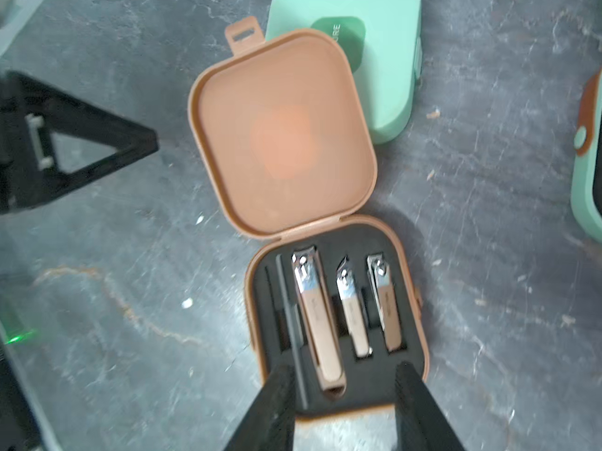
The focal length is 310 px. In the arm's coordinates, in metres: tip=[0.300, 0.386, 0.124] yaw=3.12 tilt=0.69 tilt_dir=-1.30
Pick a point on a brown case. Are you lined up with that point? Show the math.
Brown case: pixel (277, 122)
Going straight down, the gripper lands at: (385, 333)
Offset right in the image ≈ -0.062 m
Offset up in the image ≈ 0.121 m
Image right, in the arm's axes = (cos(yaw), sin(yaw)) = (cos(3.12), sin(3.12)) = (-1.000, 0.022)
Image up, in the arm's axes = (-sin(yaw), cos(yaw)) = (-0.022, -1.000)
Move = offset right · image right + offset up · image up = -0.062 · (-1.000, 0.022) + 0.121 · (-0.022, -1.000) = (0.059, -0.122) m
New position = tip + move = (0.300, 0.386) + (0.059, -0.122) = (0.359, 0.264) m
Distance to move = √(0.059² + (-0.122)²) = 0.136 m
Lined up (within 0.02 m)? 0.136 ≥ 0.02, so no
